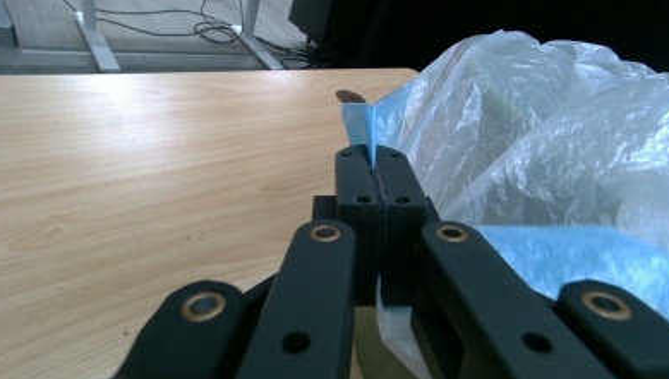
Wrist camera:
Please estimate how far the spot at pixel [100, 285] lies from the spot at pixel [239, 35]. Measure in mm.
2089
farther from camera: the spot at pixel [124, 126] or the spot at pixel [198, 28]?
spot at pixel [198, 28]
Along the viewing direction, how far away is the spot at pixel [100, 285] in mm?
237
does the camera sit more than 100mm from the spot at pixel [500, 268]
no
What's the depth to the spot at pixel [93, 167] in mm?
305
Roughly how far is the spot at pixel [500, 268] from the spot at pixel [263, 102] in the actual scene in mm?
433
